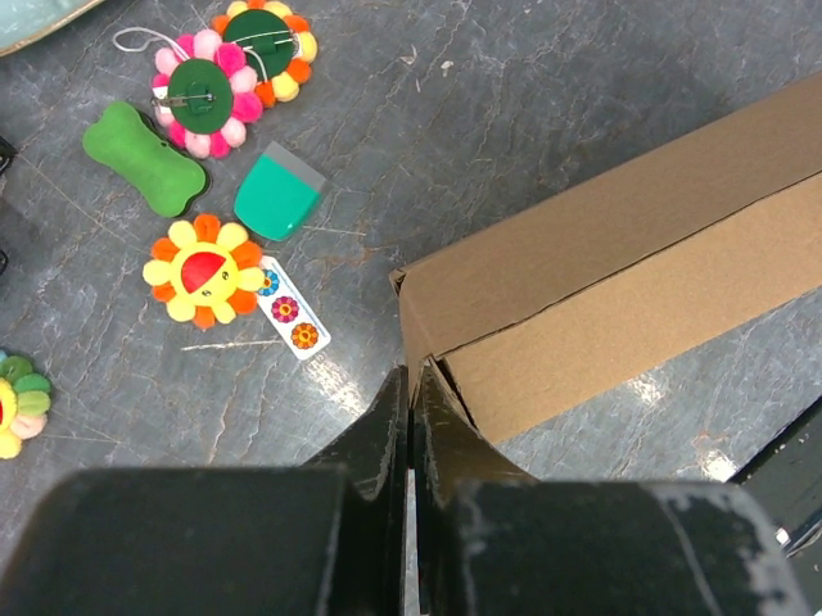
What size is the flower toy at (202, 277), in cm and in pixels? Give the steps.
Real size ≈ 6.3 cm
Edges: (188, 319), (221, 225)
Size in pixels = √((221 - 188)² + (319 - 225)²) = 100 px
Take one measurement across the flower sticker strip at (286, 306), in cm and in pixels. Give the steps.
Real size ≈ 2.5 cm
Edges: (270, 319), (301, 296)
Size in pixels = √((301 - 270)² + (319 - 296)²) = 39 px
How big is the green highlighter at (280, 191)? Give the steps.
Real size ≈ 5.2 cm
Edges: (252, 230), (302, 161)
Size in pixels = √((302 - 252)² + (230 - 161)²) = 85 px
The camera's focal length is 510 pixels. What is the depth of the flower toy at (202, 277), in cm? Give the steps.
Depth = focal length × real size / size in pixels = 510 × 6.3 / 100 = 32.1 cm
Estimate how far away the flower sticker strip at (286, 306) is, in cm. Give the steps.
Depth = focal length × real size / size in pixels = 510 × 2.5 / 39 = 32.7 cm
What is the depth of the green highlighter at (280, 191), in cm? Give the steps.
Depth = focal length × real size / size in pixels = 510 × 5.2 / 85 = 31.2 cm
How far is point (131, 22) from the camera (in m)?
0.312
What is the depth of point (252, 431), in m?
0.337
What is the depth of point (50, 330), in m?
0.324
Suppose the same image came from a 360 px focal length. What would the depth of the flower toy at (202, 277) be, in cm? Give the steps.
Depth = focal length × real size / size in pixels = 360 × 6.3 / 100 = 22.7 cm
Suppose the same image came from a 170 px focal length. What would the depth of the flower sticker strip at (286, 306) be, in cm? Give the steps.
Depth = focal length × real size / size in pixels = 170 × 2.5 / 39 = 10.9 cm
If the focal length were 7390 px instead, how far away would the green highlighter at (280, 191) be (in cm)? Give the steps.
Depth = focal length × real size / size in pixels = 7390 × 5.2 / 85 = 452.1 cm
